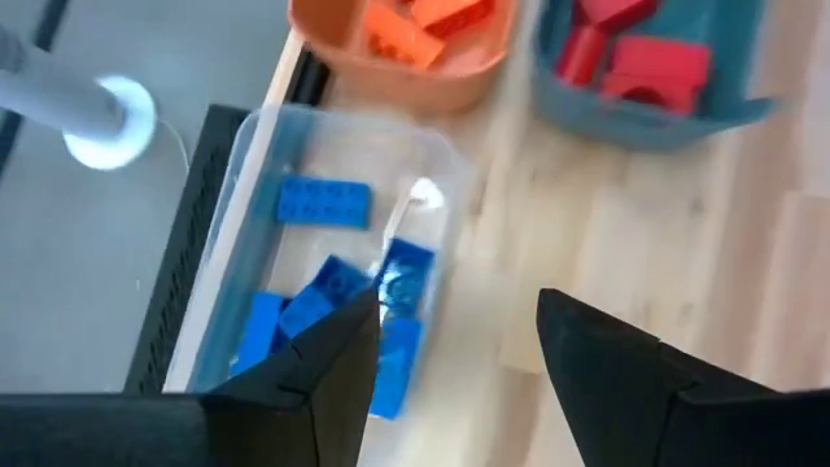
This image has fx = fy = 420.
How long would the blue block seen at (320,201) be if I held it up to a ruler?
around 6.6cm
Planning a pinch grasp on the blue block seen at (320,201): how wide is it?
around 3.4cm
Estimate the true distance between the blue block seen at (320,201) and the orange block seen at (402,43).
around 12.9cm
